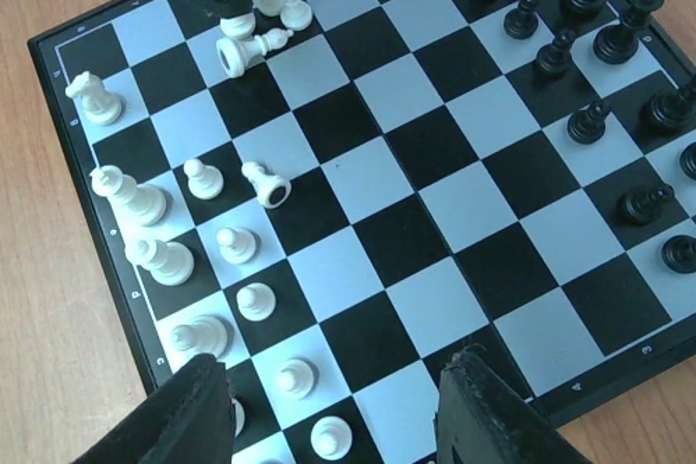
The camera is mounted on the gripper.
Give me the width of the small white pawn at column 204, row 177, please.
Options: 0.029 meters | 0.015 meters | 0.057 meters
0.015 meters
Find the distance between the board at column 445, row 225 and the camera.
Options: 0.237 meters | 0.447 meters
0.237 meters
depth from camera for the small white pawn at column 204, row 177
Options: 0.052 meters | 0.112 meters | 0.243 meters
0.243 meters
